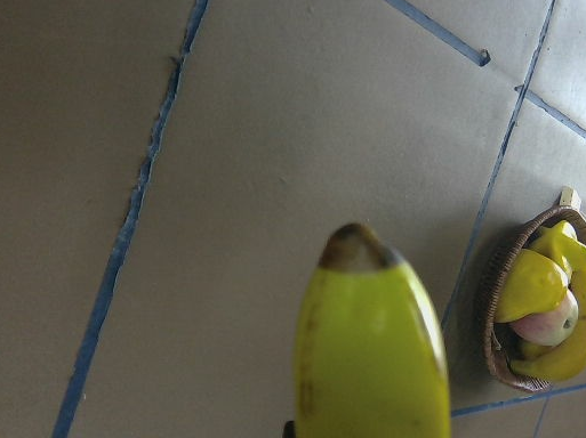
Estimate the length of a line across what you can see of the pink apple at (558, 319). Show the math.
True size ~ 7.1 cm
Edge pixels: (524, 338), (577, 309)
Size in pixels = sqrt((577 - 524)**2 + (338 - 309)**2) = 60 px
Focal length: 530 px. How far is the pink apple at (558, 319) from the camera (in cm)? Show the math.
Distance from the camera = focal length * true size / size in pixels = 530 * 7.1 / 60 = 62.7 cm
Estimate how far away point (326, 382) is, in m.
0.12
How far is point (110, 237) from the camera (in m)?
0.32
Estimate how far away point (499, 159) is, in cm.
59.5
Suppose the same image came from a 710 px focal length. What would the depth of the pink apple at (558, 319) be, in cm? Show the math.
Distance from the camera = focal length * true size / size in pixels = 710 * 7.1 / 60 = 84.0 cm
